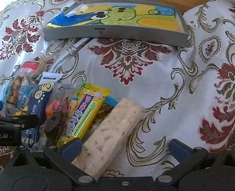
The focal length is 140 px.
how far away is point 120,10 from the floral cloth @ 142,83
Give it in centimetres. 32.2 centimetres
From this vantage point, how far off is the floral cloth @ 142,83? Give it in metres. 0.230 metres
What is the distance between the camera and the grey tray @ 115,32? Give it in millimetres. 267 millimetres
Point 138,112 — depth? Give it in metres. 0.181 metres
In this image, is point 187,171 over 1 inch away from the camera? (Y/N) Y
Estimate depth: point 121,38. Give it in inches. 10.9 inches
